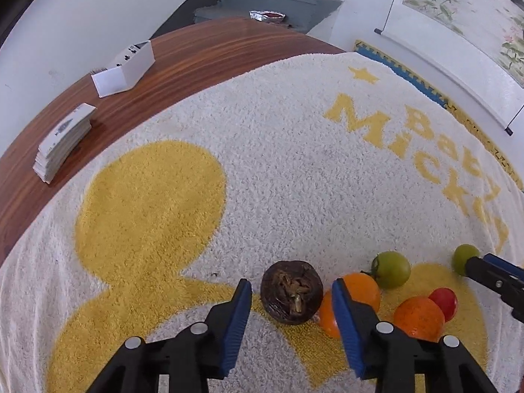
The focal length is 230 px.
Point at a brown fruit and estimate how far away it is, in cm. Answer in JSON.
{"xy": [291, 298], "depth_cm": 12.7}
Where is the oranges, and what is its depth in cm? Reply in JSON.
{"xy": [419, 316], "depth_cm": 12.0}
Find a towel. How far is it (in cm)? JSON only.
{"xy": [292, 170], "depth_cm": 19.2}
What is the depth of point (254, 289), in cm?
14.8
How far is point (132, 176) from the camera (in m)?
0.170
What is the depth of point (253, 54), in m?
0.298
